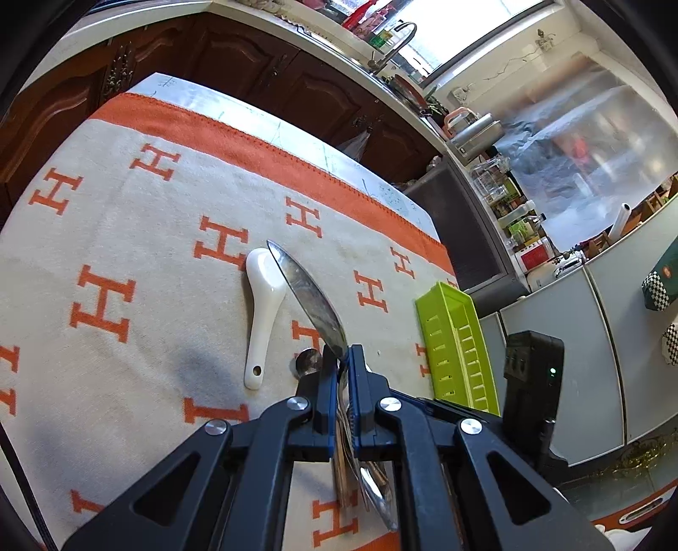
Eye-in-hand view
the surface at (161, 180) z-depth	18.3 centimetres
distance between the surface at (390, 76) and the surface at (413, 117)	43.2 centimetres
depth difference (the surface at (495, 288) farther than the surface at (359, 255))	39.8 centimetres
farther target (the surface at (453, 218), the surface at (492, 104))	The surface at (492, 104)
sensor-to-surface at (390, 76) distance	96.6 centimetres
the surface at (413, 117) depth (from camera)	81.2 centimetres
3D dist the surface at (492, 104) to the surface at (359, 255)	156.2 centimetres
